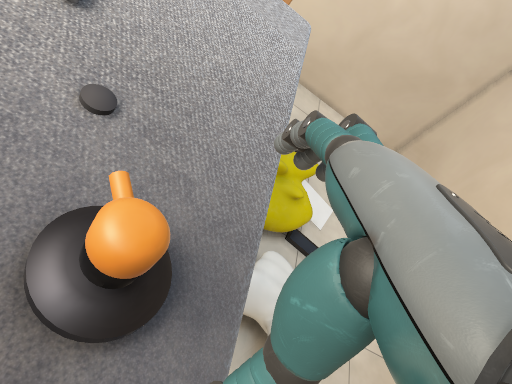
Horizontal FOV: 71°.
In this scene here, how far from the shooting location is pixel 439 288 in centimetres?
7.5

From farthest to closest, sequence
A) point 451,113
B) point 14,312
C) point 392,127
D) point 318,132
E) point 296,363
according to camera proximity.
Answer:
point 392,127 → point 451,113 → point 14,312 → point 318,132 → point 296,363

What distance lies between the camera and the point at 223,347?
1.161 feet

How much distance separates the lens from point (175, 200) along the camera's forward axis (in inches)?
16.15

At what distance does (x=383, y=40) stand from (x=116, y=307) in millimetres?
2088

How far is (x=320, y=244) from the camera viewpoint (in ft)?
5.235

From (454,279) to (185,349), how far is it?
0.306 m

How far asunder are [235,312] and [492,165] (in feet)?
5.854

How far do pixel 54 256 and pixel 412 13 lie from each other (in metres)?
2.084

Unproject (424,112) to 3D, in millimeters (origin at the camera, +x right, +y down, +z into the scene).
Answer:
(1043, -492, 2228)

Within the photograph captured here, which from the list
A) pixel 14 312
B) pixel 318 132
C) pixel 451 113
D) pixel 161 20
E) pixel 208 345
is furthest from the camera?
pixel 451 113

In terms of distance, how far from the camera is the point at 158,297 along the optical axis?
319mm

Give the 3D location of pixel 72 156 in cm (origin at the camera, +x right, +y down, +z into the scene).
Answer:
(-18.7, -3.6, 36.6)

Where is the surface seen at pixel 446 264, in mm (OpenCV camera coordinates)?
(41, 16, 78)

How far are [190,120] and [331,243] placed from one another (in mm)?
418

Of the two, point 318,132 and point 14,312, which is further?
point 14,312

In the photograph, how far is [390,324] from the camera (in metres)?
0.080

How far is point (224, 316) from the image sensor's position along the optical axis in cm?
37.1

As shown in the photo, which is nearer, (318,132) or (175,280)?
(318,132)

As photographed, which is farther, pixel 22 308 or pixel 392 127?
pixel 392 127

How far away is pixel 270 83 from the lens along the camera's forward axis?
26.01 inches

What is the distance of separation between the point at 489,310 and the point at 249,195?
417 mm

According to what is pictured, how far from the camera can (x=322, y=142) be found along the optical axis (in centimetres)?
15.2
